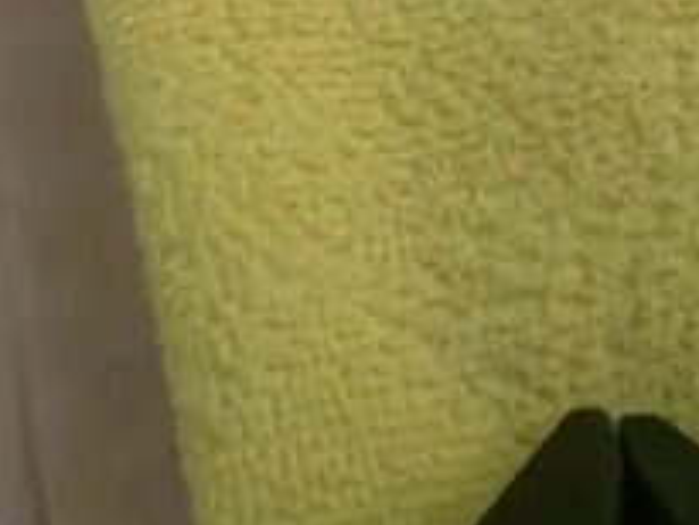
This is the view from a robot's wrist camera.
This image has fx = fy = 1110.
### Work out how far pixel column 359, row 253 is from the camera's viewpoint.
Maybe 0.115 m.

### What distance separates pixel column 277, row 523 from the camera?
Roughly 0.109 m.

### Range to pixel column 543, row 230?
Somewhere near 0.112 m.

